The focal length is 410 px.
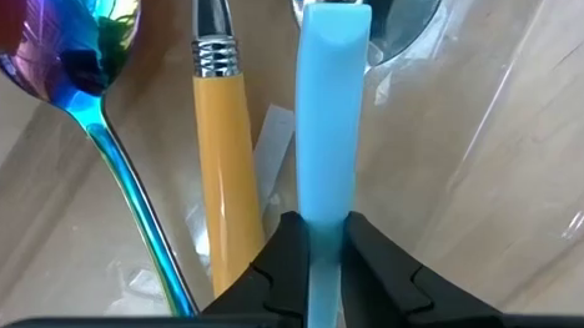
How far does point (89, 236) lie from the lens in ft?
0.434

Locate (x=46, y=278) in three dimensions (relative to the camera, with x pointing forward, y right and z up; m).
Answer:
(0.138, -0.084, -0.040)

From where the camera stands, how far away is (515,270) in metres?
0.141

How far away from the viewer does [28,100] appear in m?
0.116

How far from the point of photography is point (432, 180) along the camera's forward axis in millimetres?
127

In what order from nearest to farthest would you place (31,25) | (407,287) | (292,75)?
(407,287) < (31,25) < (292,75)

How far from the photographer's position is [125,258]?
0.444ft

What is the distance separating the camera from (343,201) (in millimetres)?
95

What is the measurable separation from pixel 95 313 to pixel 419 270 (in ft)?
0.399

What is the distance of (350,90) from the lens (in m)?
0.083

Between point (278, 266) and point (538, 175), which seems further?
point (538, 175)

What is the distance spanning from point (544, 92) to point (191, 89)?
0.339 ft

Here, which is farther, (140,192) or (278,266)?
(140,192)

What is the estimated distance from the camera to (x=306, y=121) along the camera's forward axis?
87 millimetres

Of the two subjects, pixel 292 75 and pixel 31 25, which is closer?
pixel 31 25

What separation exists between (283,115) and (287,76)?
0.037 feet

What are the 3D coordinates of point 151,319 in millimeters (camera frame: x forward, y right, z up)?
(36, -12, -14)

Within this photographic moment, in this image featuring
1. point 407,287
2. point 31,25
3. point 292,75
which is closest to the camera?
point 407,287

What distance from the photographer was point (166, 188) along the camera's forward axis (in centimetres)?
12.6

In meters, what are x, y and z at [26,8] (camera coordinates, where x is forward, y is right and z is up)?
(0.086, -0.058, 0.034)

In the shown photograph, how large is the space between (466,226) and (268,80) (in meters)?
0.081

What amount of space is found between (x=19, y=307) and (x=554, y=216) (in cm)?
18.7

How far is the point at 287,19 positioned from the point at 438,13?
41 millimetres
